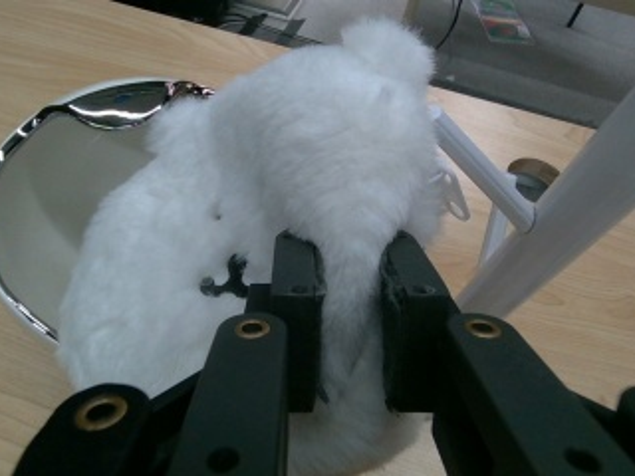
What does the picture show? A black gripper is holding a fluffy white plush toy over a light wooden surface.
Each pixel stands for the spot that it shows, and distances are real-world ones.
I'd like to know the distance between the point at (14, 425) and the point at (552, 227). 25.2 cm.
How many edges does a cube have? A cube has 12 edges.
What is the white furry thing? A plush toy
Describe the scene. A black gripper is closed around part of a fluffy white plush toy on a light wooden surface. Behind the toy on the left is a rounded object with a shiny chrome-like rim, and on the right is a slanted white pole. A grey floor with some cables is visible in the background.
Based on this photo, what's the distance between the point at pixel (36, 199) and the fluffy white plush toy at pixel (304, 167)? 14.8 cm.
